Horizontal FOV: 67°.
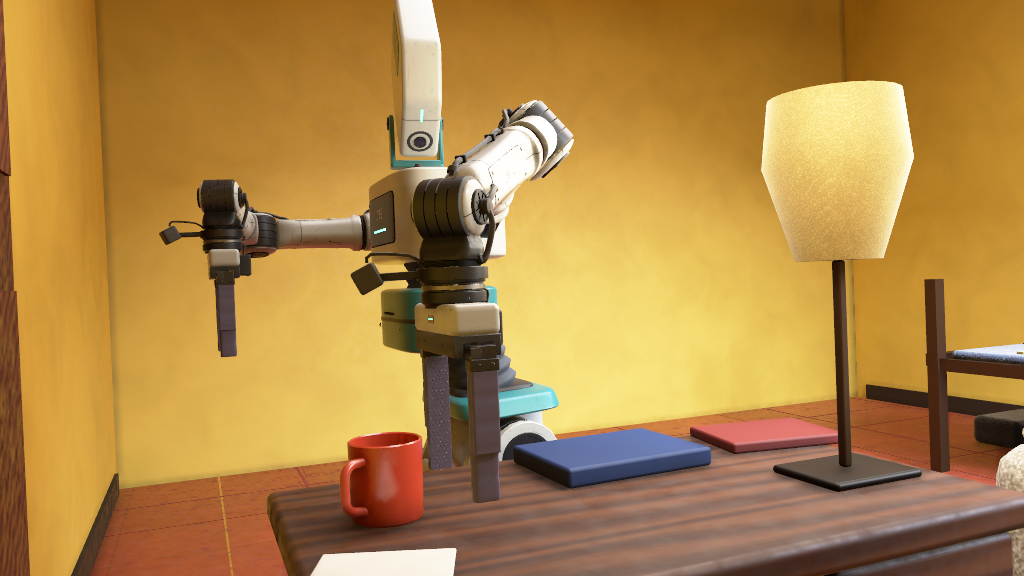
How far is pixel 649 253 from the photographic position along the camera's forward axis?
17.615 feet

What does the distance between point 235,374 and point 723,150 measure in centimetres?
365.6

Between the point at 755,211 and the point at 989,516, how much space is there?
16.580 feet

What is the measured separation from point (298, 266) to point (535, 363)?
5.318 feet

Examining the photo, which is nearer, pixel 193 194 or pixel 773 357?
pixel 193 194

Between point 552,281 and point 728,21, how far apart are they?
2374mm

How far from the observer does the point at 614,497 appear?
98.7 centimetres

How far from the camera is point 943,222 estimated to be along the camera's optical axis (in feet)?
17.439

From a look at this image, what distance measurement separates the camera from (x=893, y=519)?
2.819ft

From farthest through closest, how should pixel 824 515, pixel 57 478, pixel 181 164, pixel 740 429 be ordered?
pixel 181 164, pixel 57 478, pixel 740 429, pixel 824 515

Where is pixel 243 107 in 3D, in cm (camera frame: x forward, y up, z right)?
(435.4, 101.7, -151.3)

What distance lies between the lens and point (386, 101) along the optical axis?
4666 mm

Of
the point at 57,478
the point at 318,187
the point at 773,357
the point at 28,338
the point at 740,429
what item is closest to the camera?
the point at 740,429

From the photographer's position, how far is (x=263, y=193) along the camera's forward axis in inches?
172.94

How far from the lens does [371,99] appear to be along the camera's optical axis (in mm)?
4631

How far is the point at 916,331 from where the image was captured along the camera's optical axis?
555.0 centimetres

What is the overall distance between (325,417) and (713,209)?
305.8 cm

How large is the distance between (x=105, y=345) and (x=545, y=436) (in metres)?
3.192

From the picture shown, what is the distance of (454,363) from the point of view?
150.0 centimetres

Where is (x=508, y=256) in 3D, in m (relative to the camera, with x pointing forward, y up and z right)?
(4.965, 0.202, -0.022)

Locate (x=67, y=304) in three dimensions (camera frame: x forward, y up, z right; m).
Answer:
(2.738, -0.058, -1.575)

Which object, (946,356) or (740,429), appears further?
(946,356)

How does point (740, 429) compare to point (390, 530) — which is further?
point (740, 429)
